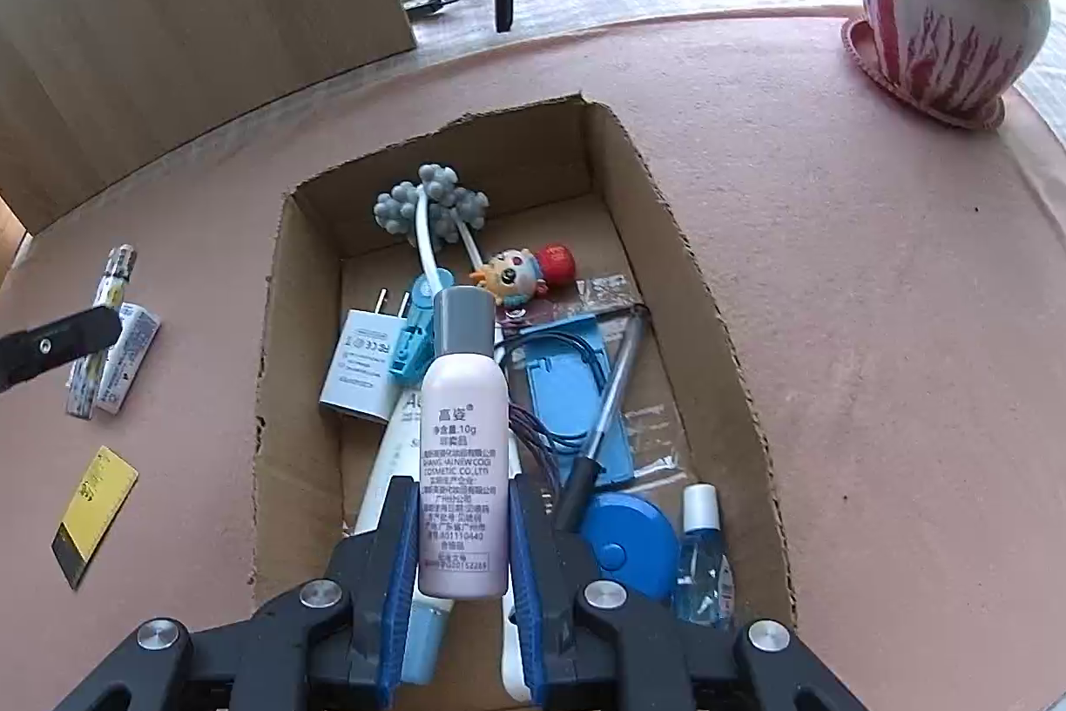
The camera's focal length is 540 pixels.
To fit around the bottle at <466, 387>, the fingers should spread 0.018 m.
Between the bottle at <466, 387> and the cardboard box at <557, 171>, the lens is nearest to the bottle.
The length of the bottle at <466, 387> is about 0.070 m.
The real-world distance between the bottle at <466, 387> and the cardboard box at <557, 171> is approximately 0.193 m.
